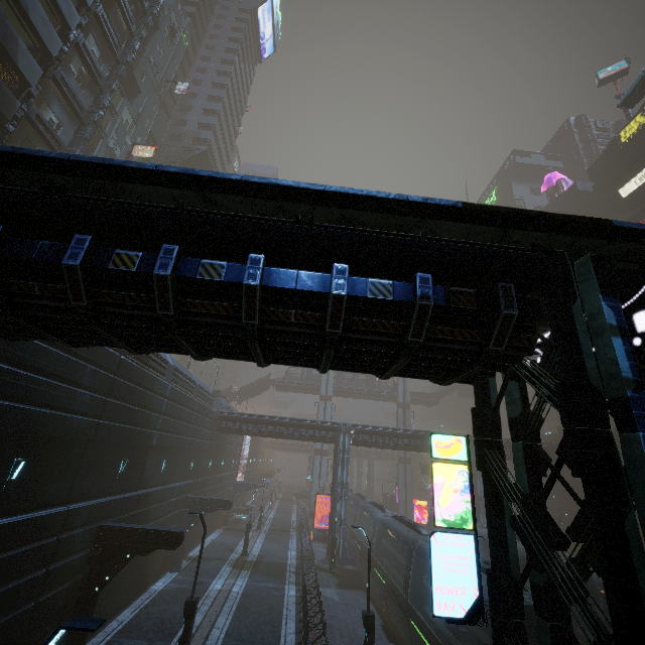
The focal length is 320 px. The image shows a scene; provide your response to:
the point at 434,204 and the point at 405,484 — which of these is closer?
the point at 434,204

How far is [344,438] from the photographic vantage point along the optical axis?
35.0 metres

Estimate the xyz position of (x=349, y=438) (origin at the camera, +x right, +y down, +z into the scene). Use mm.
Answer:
(2702, 11776, 32625)

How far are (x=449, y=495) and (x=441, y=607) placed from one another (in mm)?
1836

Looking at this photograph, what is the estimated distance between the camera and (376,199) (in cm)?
499

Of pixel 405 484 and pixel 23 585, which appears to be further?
pixel 405 484

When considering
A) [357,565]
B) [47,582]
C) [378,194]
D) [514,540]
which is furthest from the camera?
[357,565]

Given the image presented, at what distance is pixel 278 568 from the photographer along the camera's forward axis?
26312mm

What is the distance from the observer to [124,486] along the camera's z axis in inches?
645

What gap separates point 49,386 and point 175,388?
10.7 metres

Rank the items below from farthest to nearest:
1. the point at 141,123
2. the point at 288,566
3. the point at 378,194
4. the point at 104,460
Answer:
the point at 141,123 > the point at 288,566 > the point at 104,460 > the point at 378,194

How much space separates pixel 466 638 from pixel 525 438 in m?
13.4

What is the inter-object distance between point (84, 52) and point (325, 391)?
1971 inches

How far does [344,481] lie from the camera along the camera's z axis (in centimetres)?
3103

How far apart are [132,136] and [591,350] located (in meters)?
43.0

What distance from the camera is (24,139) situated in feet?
73.4

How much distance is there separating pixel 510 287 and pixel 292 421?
30.0 metres

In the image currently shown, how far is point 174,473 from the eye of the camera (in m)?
23.0

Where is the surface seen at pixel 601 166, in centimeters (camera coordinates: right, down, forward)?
(4280, -2391, 4953)

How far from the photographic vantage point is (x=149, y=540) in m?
14.1

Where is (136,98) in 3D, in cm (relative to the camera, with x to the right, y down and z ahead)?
(-2000, -2412, 3469)

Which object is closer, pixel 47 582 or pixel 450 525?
pixel 450 525

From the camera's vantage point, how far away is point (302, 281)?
16.6 ft
